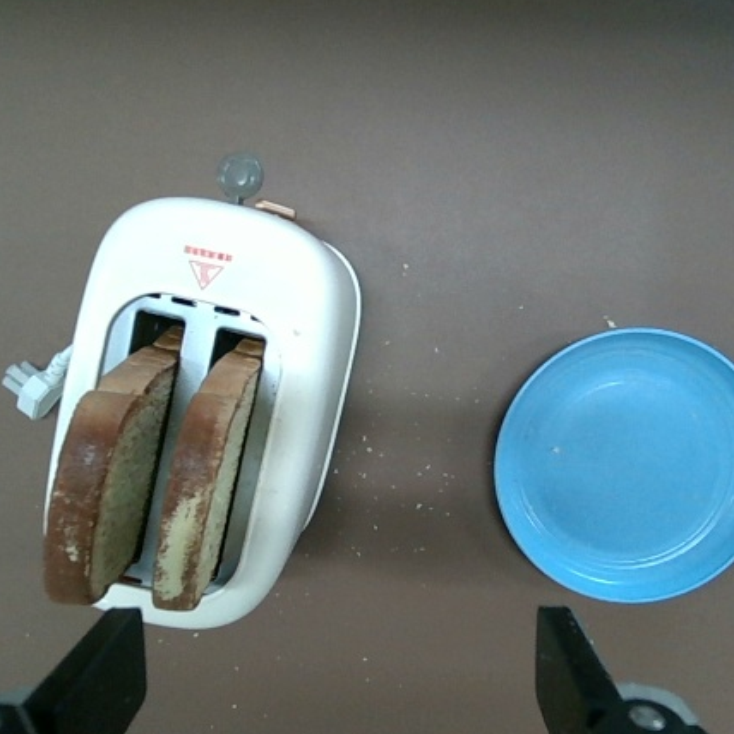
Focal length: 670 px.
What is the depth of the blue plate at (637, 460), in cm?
48.5
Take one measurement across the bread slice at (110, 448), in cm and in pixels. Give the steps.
Physical size ≈ 10.8 cm
Edge pixels: (78, 602), (130, 356)
Size in pixels = √((130 - 78)² + (602 - 356)²) = 251 px
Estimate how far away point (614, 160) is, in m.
0.474
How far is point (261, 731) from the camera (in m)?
0.515
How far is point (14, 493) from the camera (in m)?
0.499
